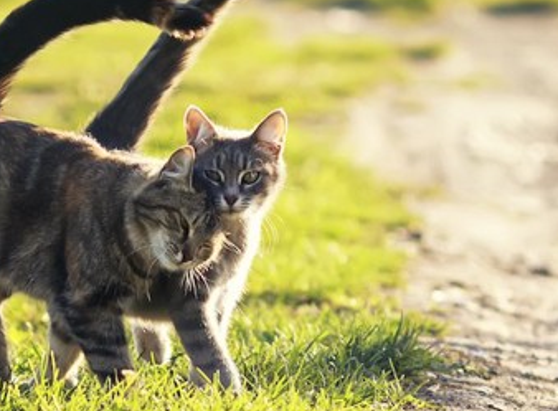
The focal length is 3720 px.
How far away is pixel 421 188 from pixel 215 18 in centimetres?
1114

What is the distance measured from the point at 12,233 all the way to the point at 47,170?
0.98 ft

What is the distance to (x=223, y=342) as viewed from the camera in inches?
562

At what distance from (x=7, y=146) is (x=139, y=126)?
1.55 meters

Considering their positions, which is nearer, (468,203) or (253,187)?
(253,187)

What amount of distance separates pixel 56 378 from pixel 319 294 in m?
4.72

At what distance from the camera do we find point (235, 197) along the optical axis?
14374 millimetres

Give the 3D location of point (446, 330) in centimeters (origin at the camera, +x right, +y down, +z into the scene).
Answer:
(78, 58, 1726)

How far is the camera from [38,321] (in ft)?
58.7

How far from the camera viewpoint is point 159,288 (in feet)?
46.1

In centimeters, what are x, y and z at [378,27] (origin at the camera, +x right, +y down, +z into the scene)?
(110, -197, 4106)

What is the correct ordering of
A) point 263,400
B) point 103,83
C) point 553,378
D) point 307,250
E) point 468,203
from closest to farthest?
point 263,400 < point 553,378 < point 307,250 < point 468,203 < point 103,83

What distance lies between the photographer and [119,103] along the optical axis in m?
16.2

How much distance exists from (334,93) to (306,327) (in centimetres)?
1690

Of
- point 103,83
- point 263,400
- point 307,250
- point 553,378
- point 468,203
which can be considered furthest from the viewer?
point 103,83

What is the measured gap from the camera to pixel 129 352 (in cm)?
1408

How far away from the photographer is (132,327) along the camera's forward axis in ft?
50.3

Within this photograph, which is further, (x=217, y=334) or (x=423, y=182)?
(x=423, y=182)

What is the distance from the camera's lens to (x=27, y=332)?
56.5 feet

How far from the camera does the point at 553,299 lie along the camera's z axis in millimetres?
20293

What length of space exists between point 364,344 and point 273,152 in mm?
868

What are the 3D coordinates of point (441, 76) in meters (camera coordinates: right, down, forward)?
(1.53, -1.21, 35.04)
